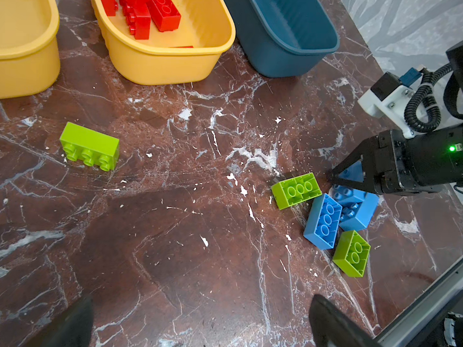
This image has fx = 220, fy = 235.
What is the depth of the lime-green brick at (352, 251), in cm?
28.8
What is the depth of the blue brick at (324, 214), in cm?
29.6
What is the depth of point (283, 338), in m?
0.24
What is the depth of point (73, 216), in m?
0.21
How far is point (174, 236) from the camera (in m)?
0.24
